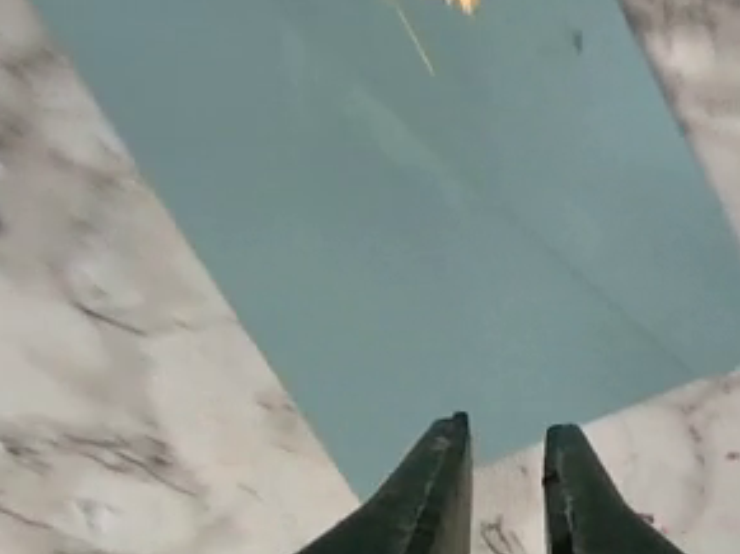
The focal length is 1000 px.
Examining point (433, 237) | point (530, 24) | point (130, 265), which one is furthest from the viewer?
point (130, 265)

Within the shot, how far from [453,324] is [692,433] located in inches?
2.34

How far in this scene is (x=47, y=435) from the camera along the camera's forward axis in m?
0.27

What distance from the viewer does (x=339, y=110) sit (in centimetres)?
21.4

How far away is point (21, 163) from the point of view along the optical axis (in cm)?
24.4

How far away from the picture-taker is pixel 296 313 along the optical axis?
235mm

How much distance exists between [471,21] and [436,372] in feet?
0.26

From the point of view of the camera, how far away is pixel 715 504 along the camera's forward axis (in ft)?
0.72

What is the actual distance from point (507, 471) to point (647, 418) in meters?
0.04

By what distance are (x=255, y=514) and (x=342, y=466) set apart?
3.0 cm

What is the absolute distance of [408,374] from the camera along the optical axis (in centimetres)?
23.2

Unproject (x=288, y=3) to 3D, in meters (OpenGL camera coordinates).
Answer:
(-0.016, 0.055, -0.210)

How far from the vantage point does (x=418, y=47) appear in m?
0.20

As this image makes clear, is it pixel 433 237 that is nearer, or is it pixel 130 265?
pixel 433 237

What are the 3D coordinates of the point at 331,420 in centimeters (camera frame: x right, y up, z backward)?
(-0.8, -3.5, -24.3)

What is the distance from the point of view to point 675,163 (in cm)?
19.4

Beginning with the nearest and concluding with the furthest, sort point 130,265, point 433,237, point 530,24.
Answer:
1. point 530,24
2. point 433,237
3. point 130,265

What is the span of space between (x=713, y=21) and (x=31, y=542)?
22.2cm

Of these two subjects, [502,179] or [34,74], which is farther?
[34,74]

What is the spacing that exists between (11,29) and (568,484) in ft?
0.57

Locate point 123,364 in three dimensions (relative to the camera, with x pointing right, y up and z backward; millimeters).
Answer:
(-59, -22, -256)

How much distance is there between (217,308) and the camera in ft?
0.80
